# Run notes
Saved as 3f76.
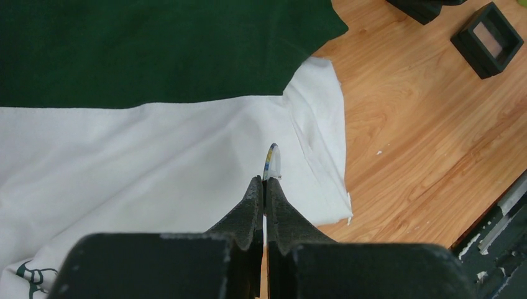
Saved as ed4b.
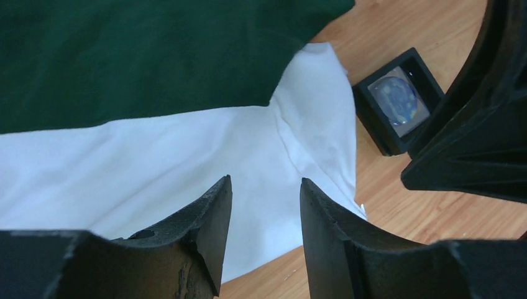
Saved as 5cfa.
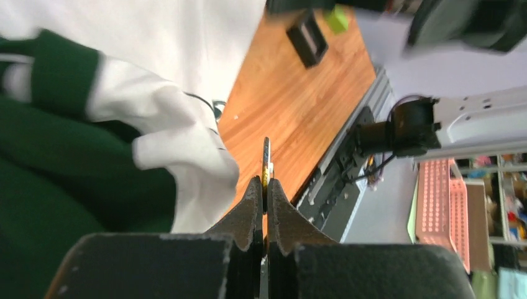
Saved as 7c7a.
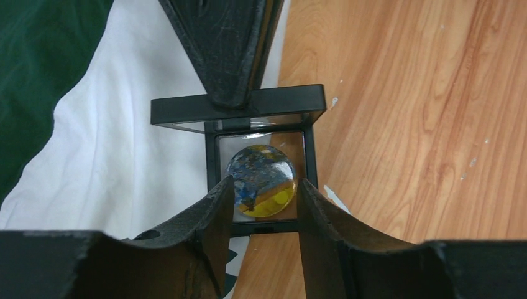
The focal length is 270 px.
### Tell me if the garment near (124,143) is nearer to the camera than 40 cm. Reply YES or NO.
YES

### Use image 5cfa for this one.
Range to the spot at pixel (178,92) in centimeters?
13.8 cm

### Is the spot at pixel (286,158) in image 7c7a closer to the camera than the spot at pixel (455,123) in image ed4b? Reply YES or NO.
NO

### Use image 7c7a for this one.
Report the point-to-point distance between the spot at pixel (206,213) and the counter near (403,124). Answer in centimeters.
14.5 cm

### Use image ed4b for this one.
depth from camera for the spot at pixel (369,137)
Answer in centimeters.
24.2 cm

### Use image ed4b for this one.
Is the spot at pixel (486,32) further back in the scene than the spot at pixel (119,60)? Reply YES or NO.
NO

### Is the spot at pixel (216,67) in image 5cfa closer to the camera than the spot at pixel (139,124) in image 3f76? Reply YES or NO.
NO

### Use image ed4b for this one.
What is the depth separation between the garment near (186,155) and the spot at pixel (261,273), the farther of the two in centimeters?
3.8 cm

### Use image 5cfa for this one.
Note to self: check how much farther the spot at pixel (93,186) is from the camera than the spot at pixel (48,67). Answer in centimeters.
4.2 cm

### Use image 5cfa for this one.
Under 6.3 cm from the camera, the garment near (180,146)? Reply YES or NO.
NO

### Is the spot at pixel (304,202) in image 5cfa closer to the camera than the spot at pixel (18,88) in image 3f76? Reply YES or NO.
NO

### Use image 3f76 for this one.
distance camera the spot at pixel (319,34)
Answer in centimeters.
27.4 cm

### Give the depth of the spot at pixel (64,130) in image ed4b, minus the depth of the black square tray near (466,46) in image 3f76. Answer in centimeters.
-13.3 cm

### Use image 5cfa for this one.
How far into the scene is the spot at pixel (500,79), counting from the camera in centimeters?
62.6 cm

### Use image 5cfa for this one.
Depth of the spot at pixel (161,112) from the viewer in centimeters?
14.0 cm

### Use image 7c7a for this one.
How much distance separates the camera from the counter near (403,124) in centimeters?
17.6 cm

